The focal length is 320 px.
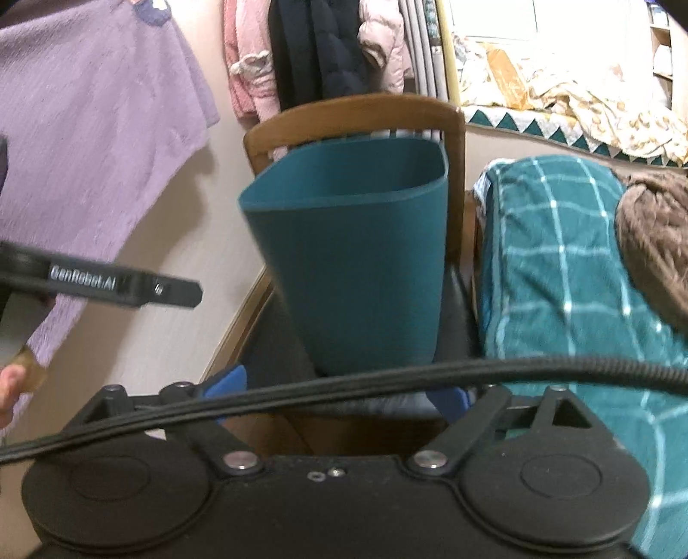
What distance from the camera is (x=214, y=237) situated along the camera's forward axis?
1050 mm

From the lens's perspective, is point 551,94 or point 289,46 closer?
point 289,46

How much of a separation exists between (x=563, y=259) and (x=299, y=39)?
946mm

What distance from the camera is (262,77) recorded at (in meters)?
0.967

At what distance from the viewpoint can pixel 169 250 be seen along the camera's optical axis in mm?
842

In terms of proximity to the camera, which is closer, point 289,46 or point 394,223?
point 394,223

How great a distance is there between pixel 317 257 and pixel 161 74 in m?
0.678

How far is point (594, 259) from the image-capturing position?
35.9 cm

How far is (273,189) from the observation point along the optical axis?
0.393 meters

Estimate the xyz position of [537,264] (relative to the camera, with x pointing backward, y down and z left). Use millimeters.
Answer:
(-403, -43, -292)

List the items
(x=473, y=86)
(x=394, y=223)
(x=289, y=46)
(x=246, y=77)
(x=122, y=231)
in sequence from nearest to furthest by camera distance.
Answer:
(x=394, y=223) → (x=122, y=231) → (x=289, y=46) → (x=246, y=77) → (x=473, y=86)

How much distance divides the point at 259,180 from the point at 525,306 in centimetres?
38.9

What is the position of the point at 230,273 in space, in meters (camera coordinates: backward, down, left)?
(-1.163, -0.074, 0.411)

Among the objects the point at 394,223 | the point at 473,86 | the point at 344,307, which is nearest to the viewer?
the point at 394,223

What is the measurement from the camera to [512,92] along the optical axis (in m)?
1.194

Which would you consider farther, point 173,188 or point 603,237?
point 173,188

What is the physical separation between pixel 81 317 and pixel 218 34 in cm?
110.8

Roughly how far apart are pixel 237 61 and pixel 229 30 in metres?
0.139

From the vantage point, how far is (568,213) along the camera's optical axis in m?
0.418

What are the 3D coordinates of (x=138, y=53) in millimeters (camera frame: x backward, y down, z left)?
(-472, -559, 467)

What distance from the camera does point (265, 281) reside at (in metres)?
1.386

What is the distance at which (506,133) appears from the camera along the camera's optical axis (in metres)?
1.268

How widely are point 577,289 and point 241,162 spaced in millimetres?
1200
